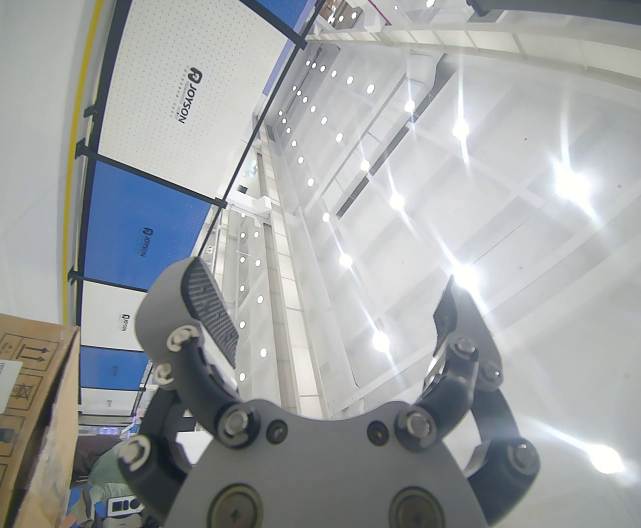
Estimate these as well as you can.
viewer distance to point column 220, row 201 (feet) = 7
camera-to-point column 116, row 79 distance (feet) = 5
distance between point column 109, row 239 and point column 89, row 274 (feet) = 2
